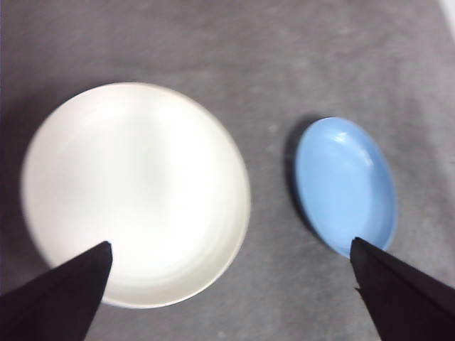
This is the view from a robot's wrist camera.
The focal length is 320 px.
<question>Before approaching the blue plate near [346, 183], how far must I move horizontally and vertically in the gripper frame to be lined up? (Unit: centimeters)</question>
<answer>right 16 cm and down 11 cm</answer>
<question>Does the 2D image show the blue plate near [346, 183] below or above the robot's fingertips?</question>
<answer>above</answer>
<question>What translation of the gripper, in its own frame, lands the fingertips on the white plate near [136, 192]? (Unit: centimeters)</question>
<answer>left 9 cm, down 6 cm and forward 17 cm</answer>
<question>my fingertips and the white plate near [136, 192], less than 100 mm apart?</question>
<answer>no</answer>
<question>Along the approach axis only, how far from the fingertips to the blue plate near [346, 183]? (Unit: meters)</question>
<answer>0.32 m</answer>
